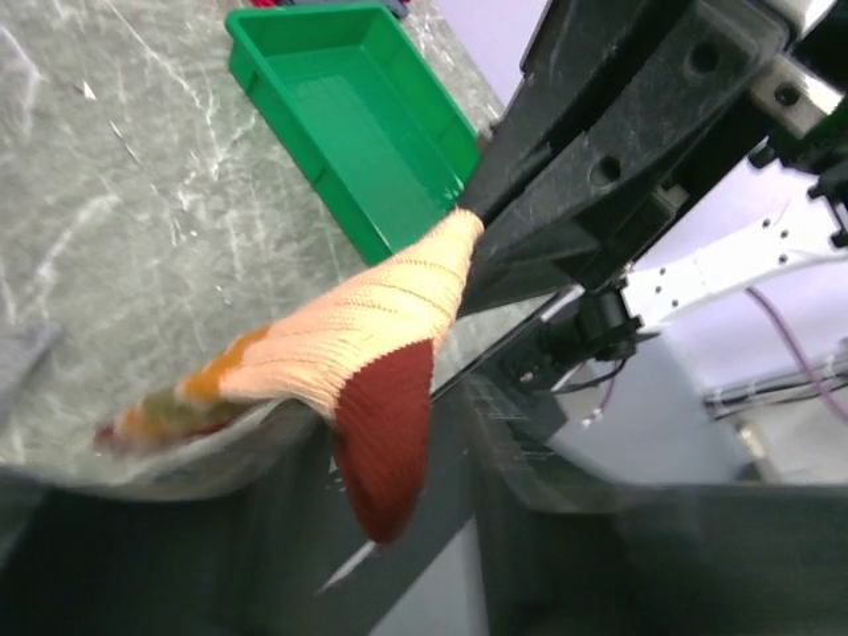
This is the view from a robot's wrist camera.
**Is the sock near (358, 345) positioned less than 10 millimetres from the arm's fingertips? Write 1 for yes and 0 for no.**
0

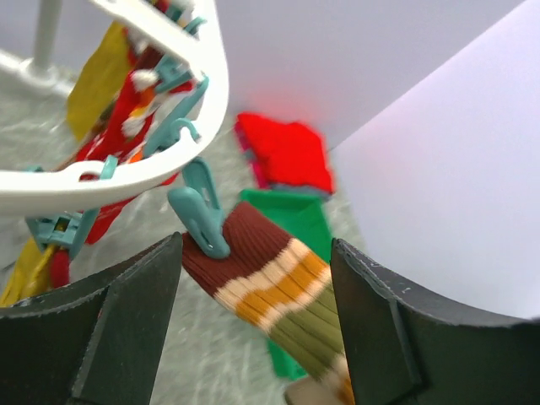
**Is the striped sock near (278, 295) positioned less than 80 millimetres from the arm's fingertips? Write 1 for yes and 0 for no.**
1

